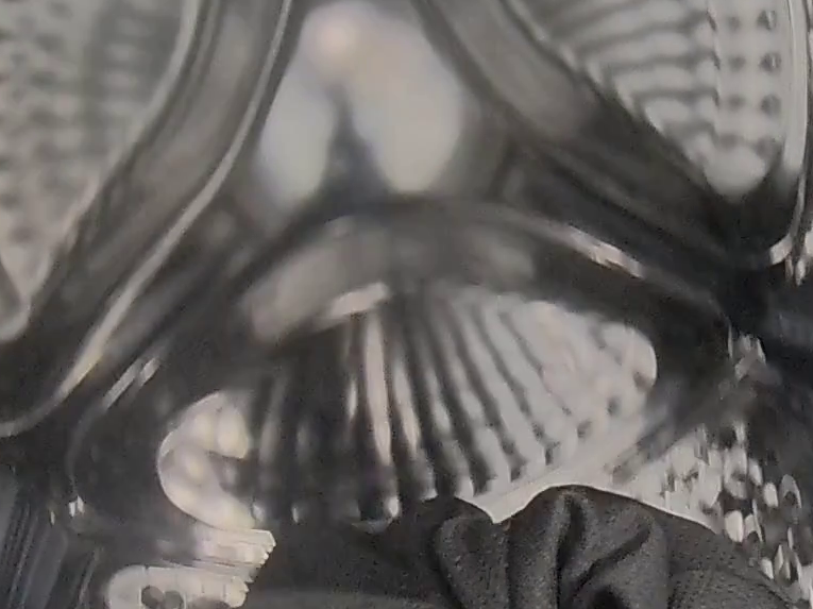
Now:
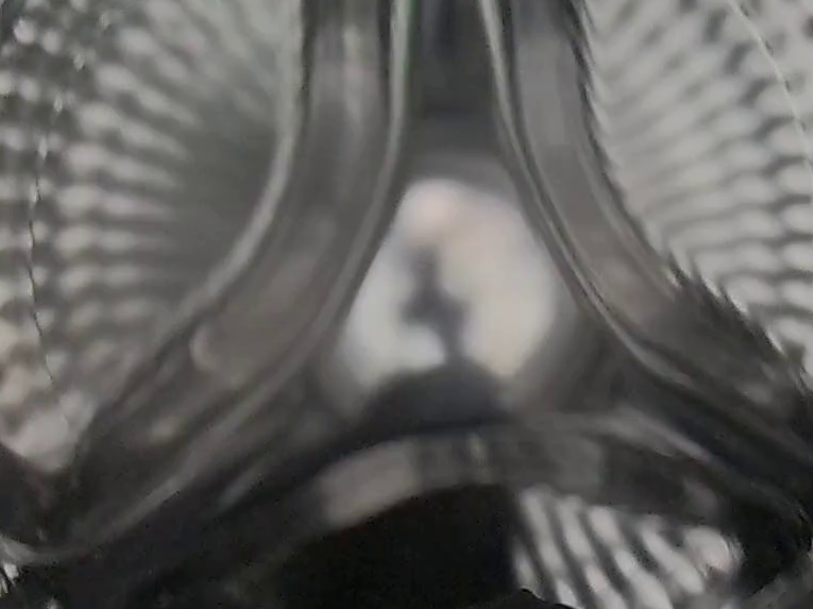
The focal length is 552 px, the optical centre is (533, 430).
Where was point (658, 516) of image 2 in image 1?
[579, 315]
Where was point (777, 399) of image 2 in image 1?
[689, 203]
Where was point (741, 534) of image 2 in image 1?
[661, 330]
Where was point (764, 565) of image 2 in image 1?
[686, 359]
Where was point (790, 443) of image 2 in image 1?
[704, 244]
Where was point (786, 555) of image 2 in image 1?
[707, 349]
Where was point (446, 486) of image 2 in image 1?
[375, 296]
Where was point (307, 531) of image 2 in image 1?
[257, 369]
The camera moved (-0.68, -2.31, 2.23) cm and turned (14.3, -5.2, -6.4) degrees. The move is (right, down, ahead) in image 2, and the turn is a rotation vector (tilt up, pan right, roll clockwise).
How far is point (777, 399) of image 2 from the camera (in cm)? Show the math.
Same point in image 1: (689, 203)
Lens distortion: too large to triangulate
Depth ≈ 25.4 cm
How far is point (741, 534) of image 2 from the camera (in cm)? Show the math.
Same point in image 1: (661, 330)
Lens distortion: too large to triangulate
Depth ≈ 28.4 cm
